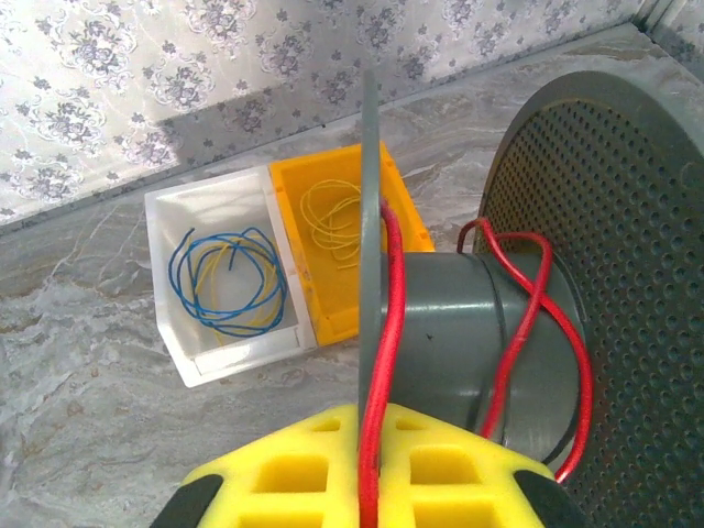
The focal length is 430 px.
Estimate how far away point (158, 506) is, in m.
0.362
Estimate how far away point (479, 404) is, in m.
0.125
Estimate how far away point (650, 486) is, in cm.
9.5
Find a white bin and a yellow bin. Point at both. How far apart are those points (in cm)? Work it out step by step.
White bin: at (165, 281), depth ≈ 37.3 cm
Yellow bin: at (303, 176), depth ≈ 44.1 cm
Offset in the image plane ≈ 15.2 cm
Depth offset = 44.1 − 37.3 = 6.8 cm
Straight-line distance = √(offset in the image plane² + depth offset²) = √(15.2² + 6.8²) = 16.7 cm
